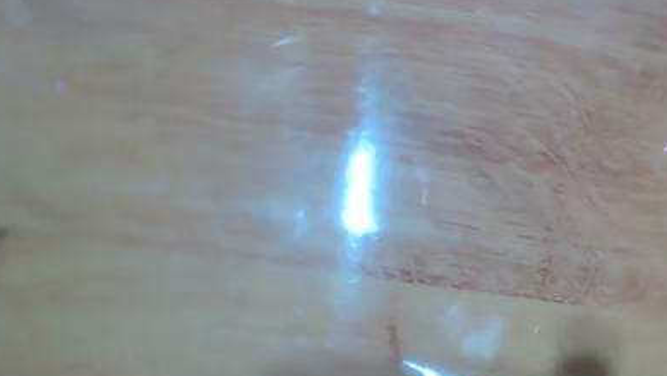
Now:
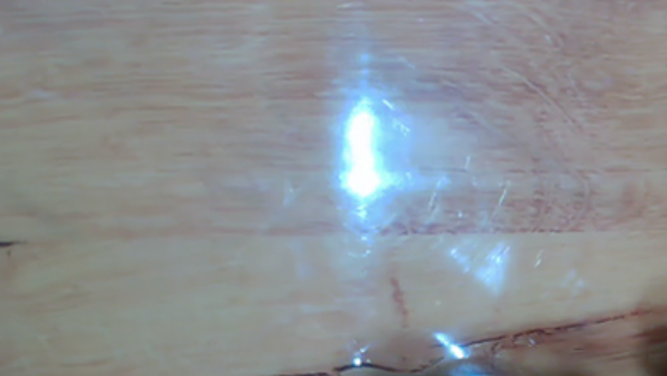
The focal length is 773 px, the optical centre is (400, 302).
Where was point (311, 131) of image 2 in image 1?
[331, 166]
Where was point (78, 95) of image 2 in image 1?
[101, 93]
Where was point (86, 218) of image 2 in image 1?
[89, 218]
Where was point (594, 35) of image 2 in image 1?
[619, 118]
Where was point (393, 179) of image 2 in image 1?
[405, 226]
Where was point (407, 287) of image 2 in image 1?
[404, 335]
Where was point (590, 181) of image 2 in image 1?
[597, 257]
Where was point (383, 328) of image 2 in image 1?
[375, 373]
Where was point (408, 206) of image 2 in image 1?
[417, 255]
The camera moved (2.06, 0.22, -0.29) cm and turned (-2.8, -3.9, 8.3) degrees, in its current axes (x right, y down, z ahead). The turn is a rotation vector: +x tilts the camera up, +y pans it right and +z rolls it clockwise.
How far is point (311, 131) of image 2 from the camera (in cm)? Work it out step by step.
Same point in image 1: (331, 166)
Lens distortion: small
Without the rotation = (331, 166) rotated by (2.8, 3.9, -8.3) degrees = (362, 135)
Shift in x = 362 − 311 = 51 px
Pixels from centre = 362 − 400 = -38 px
Depth = (focal length × move right − pixels from centre × move ahead) / shift = (773 × 2.06 − (-38) × (-0.29)) / 51 = (1592.38 − 11.02) / 51 = 1581.36 / 51 = 31.0 cm
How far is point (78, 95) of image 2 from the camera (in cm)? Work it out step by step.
Same point in image 1: (101, 93)
Lens distortion: small
Without the rotation = (101, 93) rotated by (2.8, 3.9, -8.3) degrees = (127, 99)
Shift in x = 127 − 78 = 49 px
Pixels from centre = 127 − 400 = -273 px
Depth = (focal length × move right − pixels from centre × move ahead) / shift = (773 × 2.06 − (-273) × (-0.29)) / 49 = (1592.38 − 79.17) / 49 = 1513.21 / 49 = 30.9 cm
